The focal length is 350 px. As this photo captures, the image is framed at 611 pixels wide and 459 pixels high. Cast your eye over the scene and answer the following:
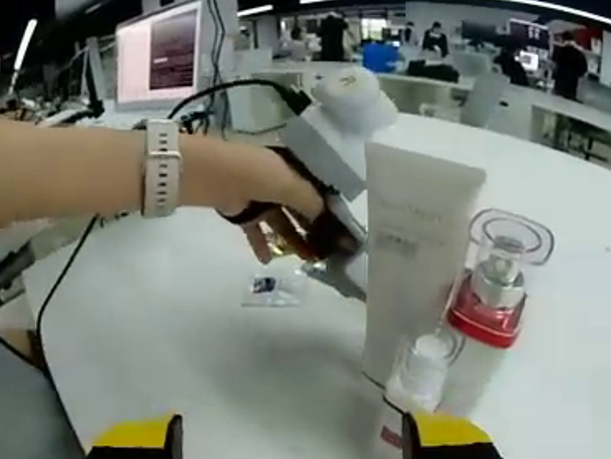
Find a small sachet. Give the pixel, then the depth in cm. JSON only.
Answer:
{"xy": [267, 290], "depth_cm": 36.8}

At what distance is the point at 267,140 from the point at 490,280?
140.77 inches

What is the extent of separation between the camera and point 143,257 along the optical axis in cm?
44.1

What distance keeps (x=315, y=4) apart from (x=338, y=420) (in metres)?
5.571

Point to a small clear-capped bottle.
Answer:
(419, 370)

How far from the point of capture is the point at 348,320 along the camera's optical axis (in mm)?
324

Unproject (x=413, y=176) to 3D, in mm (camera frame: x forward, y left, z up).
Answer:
(155, -49, 25)

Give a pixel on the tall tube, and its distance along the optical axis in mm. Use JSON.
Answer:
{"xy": [413, 252], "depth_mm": 168}

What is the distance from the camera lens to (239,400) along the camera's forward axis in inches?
9.84

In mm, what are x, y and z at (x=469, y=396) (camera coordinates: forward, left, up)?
(157, -89, -87)

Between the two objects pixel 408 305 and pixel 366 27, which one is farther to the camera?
pixel 366 27

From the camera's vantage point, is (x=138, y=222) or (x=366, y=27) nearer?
(x=138, y=222)

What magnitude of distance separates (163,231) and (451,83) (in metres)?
2.350

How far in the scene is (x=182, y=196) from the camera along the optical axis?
0.684ft

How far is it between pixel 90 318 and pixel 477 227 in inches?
15.30

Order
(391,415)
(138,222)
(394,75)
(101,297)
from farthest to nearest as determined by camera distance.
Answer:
1. (394,75)
2. (138,222)
3. (101,297)
4. (391,415)

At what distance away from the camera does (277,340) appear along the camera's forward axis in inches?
12.09

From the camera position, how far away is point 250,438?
22.0 cm

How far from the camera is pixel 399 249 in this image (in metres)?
0.172

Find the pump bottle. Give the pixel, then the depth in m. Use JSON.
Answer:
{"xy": [495, 290], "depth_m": 0.137}

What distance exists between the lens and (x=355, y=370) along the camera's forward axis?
0.892ft
